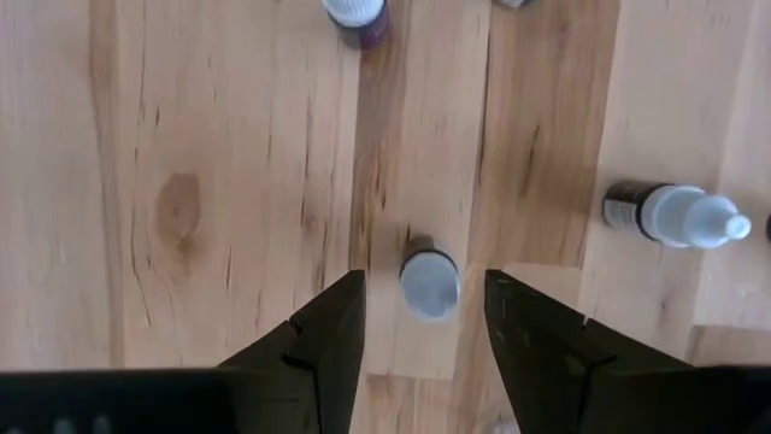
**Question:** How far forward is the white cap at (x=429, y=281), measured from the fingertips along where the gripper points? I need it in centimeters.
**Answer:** 0.8

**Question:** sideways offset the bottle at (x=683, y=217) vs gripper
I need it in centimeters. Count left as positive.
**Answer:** -7.0

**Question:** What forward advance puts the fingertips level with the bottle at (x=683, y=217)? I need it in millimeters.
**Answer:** 5

